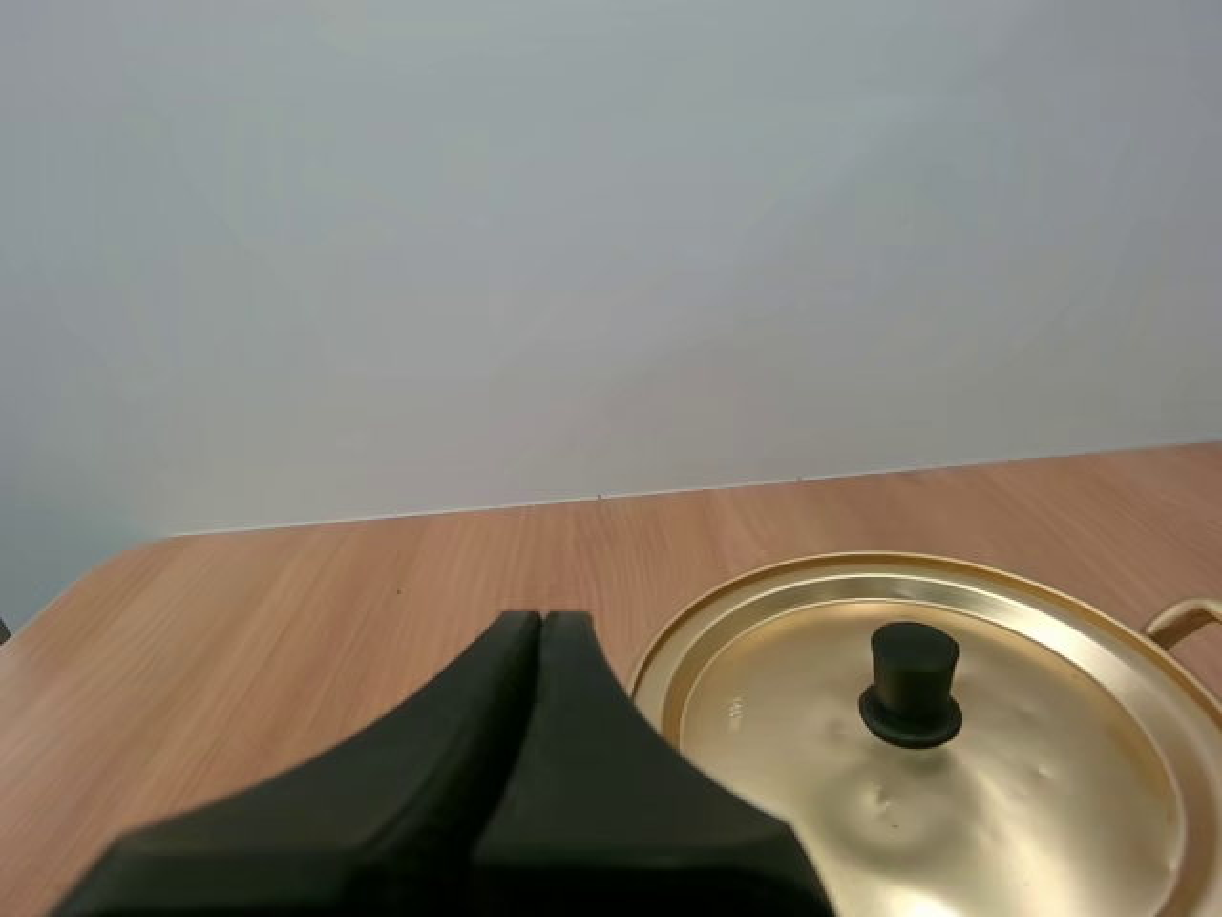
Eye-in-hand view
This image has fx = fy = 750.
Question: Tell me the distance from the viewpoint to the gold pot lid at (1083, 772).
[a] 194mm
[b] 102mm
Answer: [a]

